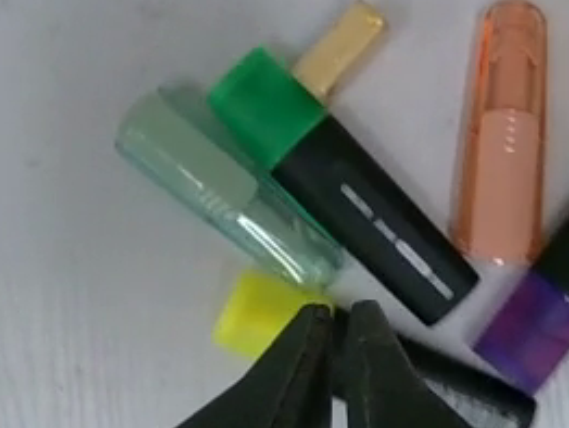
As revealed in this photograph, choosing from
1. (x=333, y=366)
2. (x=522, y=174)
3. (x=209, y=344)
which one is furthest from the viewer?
(x=209, y=344)

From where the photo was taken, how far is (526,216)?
265mm

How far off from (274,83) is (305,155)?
2.5cm

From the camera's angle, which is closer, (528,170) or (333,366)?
(333,366)

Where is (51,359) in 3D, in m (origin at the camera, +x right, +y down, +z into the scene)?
(-0.077, 0.048, 0.294)

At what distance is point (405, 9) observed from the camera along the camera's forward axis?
0.282m

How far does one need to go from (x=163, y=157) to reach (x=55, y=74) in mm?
51

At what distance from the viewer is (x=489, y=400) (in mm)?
265

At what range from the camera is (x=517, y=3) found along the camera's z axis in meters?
0.270

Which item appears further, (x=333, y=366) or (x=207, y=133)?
(x=207, y=133)

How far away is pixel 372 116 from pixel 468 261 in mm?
57

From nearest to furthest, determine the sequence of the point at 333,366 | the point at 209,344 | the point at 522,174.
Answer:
the point at 333,366 < the point at 522,174 < the point at 209,344

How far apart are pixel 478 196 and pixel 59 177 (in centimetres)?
13.9

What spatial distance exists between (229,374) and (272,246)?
1.82 inches

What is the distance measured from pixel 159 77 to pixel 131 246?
0.187 feet

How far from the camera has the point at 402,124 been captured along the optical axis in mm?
282

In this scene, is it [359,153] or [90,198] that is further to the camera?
[90,198]

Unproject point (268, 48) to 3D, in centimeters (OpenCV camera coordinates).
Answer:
(-0.5, -5.5, 28.8)

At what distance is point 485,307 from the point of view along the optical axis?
276 millimetres

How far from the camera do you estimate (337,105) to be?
0.933 feet

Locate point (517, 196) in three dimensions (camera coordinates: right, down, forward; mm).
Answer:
(73, -5, 265)

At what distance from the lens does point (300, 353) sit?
11.6 cm

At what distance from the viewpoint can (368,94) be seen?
28.3cm
